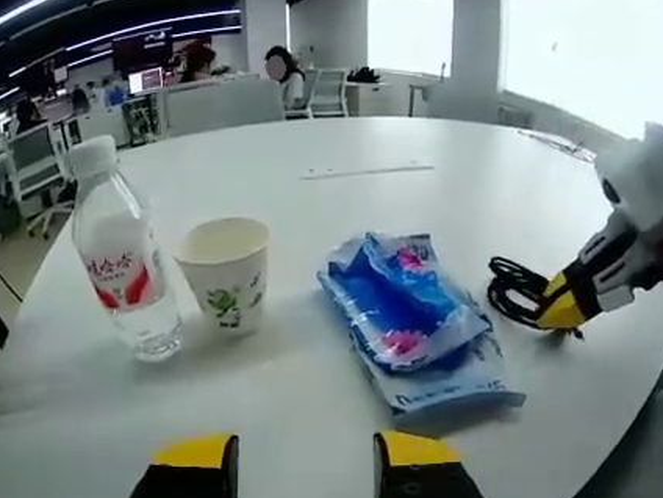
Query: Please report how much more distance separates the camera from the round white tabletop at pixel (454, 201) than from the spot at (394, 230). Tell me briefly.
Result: Looks like 4.0in.
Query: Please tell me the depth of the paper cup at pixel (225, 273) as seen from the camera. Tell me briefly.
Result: 8.6in from the camera.
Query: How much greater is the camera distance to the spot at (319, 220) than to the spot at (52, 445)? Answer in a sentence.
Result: That's about 11.6in.
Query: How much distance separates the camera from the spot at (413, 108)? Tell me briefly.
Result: 123.7in, roughly.
